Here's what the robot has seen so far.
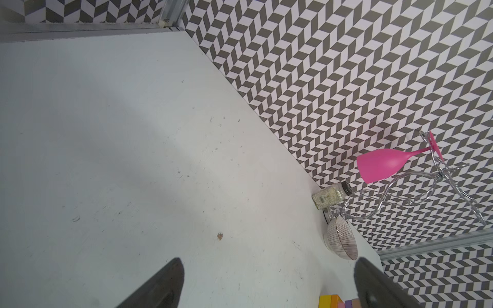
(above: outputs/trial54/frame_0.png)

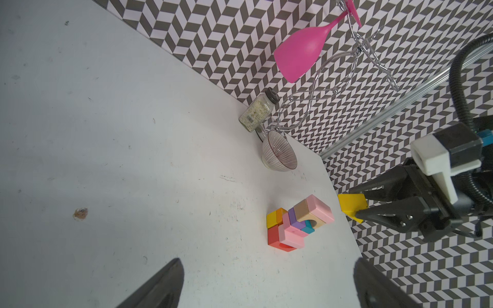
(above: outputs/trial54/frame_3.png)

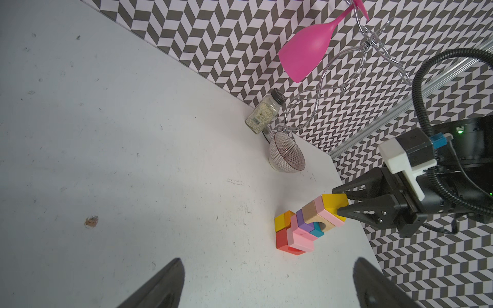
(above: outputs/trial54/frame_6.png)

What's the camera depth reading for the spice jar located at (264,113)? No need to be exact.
Maybe 45 centimetres.
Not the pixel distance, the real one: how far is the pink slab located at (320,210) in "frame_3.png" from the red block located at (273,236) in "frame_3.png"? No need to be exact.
10 centimetres or so.
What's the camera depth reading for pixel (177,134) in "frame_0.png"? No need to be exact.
The depth is 30 centimetres.
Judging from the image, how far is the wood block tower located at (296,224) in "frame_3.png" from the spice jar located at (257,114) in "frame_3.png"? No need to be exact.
Roughly 28 centimetres in a straight line.
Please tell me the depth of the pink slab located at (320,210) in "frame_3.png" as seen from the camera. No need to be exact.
About 30 centimetres.
